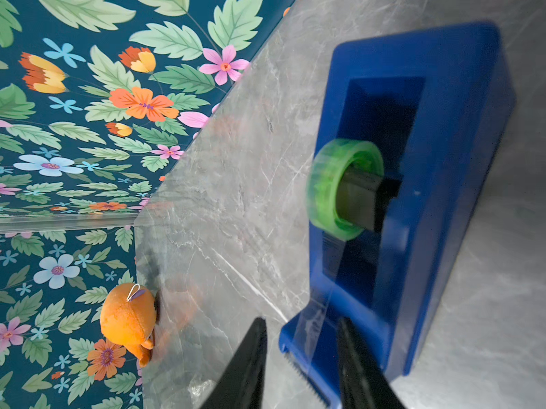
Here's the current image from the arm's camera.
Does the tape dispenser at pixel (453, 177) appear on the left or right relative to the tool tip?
right
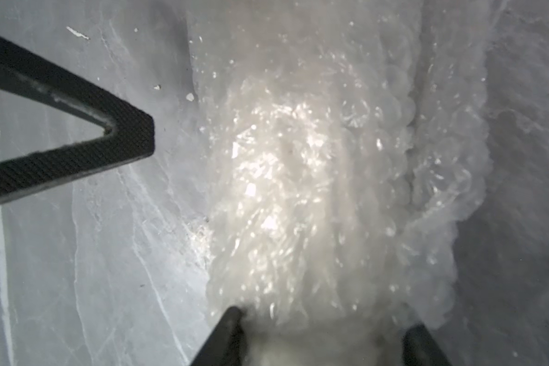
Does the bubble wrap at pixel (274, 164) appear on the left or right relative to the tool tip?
left
